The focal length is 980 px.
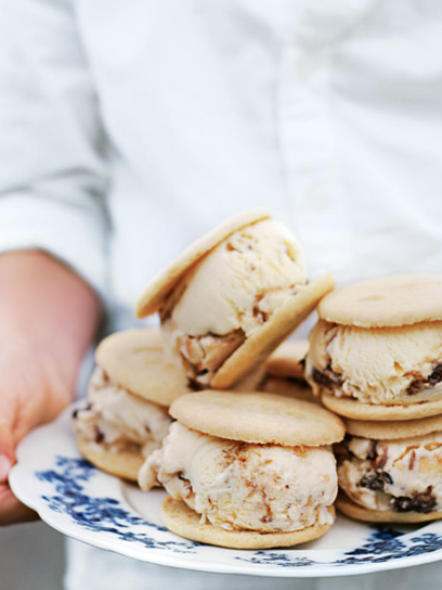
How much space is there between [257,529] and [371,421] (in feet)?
0.36

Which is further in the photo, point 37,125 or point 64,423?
point 37,125

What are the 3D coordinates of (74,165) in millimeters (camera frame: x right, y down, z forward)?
(-150, -132, 994)

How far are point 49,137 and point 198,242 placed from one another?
0.34 metres

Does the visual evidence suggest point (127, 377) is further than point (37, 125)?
No

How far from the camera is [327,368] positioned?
718 mm

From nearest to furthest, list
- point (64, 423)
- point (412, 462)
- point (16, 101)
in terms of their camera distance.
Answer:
point (412, 462) → point (64, 423) → point (16, 101)

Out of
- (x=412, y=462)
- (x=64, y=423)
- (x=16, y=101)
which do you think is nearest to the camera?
(x=412, y=462)

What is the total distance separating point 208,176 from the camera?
893mm

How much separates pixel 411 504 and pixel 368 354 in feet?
0.35

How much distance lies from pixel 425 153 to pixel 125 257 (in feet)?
1.00

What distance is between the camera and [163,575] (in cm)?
90

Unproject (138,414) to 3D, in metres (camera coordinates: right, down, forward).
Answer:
(-0.06, 0.09, 0.76)

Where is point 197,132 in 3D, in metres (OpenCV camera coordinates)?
(-0.02, -0.15, 0.90)

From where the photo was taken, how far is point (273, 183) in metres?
0.89

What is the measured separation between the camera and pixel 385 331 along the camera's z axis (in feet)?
2.31

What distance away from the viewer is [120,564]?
3.02 ft

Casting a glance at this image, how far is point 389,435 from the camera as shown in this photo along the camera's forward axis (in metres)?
0.69

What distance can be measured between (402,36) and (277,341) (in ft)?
1.09

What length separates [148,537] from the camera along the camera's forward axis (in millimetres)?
652

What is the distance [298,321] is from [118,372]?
150 millimetres

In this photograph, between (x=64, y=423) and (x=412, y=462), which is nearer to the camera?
(x=412, y=462)

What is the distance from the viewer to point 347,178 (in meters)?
0.88
